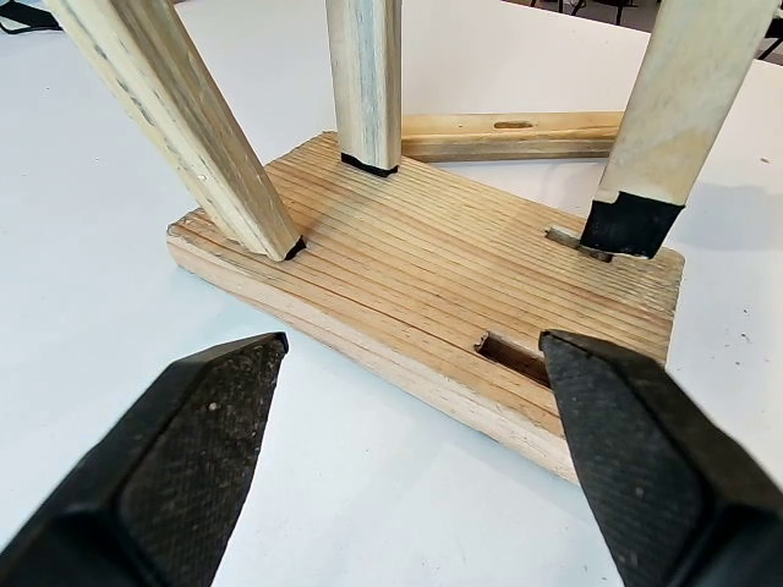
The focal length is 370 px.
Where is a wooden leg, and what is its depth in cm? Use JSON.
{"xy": [137, 43], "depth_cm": 11.0}
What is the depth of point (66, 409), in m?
0.162
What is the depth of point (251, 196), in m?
0.153
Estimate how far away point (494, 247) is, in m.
0.191
